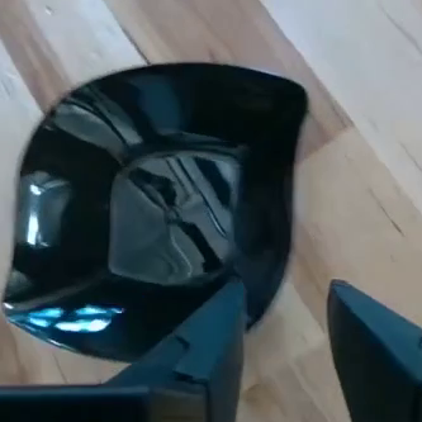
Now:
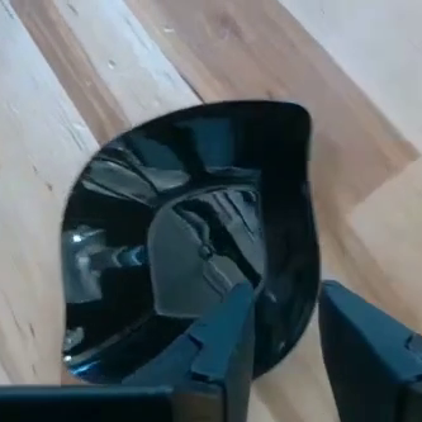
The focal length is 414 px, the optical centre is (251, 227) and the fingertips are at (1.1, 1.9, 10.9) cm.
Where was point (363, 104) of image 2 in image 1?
[303, 71]
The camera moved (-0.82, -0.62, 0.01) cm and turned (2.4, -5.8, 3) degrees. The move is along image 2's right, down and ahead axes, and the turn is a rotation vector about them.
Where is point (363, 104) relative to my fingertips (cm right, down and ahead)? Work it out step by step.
Same point in image 1: (303, 71)
Lens distortion: small
With the camera's turn undone = (303, 71) rotated by (-2.4, 5.8, -3) degrees = (337, 84)
Parallax in x = 337 - 363 = -26 px
Pixels from centre = 337 - 251 = 86 px
Depth = (focal length * move right - pixels from centre * move ahead) / parallax = (414 * (-0.82) - 86 * 0.01) / (-26) = (-339.48 - 0.86) / (-26) = -340.34 / (-26) = 13.1 cm
Right of the camera = (x - centre x) * depth / focal length = (363 - 251) * 13.1 / 414 = 3.5 cm
Down from the camera = (y - centre y) * depth / focal length = (104 - 227) * 13.1 / 414 = -3.9 cm
From the fingertips = (right, down, depth) - fingertips = (3.5, -3.9, 13.1) - (1.1, 1.9, 10.9) = (2.4, -5.8, 2.2) cm
If I closed now, would that point be between the fingertips? no
